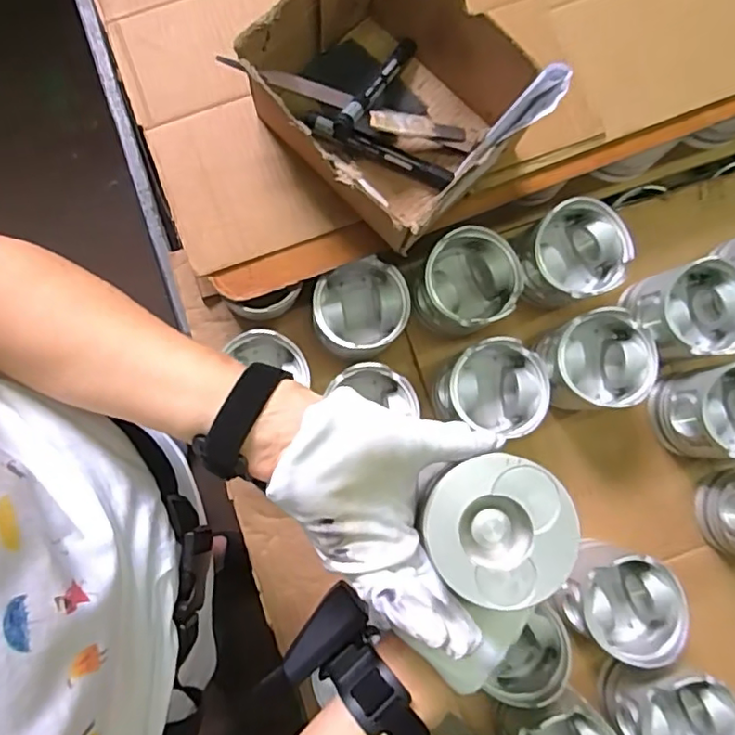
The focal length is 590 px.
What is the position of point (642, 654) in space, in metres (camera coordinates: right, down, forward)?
(0.239, 0.255, 0.563)

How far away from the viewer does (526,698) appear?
1.780 feet

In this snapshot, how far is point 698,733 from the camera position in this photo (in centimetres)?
59.1

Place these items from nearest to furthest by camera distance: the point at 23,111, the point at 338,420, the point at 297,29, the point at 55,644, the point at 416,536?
1. the point at 55,644
2. the point at 338,420
3. the point at 416,536
4. the point at 297,29
5. the point at 23,111

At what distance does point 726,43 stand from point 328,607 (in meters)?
0.643

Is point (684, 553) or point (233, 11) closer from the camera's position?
point (233, 11)

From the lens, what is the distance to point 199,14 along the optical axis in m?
0.559

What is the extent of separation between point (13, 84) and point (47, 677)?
1.520 meters

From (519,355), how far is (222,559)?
31.53 inches

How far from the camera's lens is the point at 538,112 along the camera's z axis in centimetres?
43.8

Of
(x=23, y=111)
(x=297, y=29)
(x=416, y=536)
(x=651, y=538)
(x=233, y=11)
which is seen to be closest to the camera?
(x=416, y=536)

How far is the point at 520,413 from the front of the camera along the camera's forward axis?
597mm

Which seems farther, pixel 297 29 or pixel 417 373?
pixel 417 373

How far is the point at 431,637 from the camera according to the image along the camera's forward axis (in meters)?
0.320

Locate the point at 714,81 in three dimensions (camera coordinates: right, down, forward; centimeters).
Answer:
(32.8, -27.6, 60.7)

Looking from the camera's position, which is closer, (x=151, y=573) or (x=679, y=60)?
(x=151, y=573)

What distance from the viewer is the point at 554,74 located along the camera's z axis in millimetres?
419

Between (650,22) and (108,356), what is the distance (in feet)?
2.010

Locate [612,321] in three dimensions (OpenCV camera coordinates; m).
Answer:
(0.243, -0.047, 0.630)

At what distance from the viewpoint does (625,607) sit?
2.017ft

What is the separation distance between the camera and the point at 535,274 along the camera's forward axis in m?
0.614

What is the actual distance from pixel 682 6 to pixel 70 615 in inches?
29.05

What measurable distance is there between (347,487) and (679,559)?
478 mm
